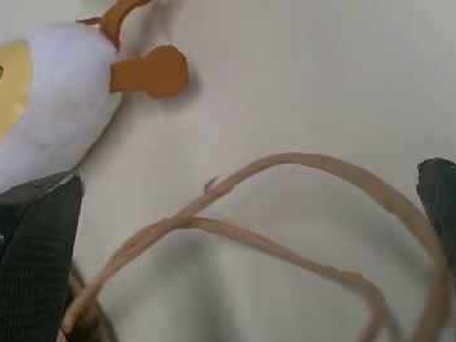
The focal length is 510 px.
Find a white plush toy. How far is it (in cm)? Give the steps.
Position in the image: (41, 97)
Edges: (31, 34), (81, 156)
Size in the image = sqrt((81 - 31)^2 + (156 - 34)^2) = 132 px
Actual size ≈ 4.9 cm
Distance = focal length * actual size / size in the image = 510 * 4.9 / 132 = 18.9 cm
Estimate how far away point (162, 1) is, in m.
0.216
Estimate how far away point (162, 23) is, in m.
0.211
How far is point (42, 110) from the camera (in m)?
0.178
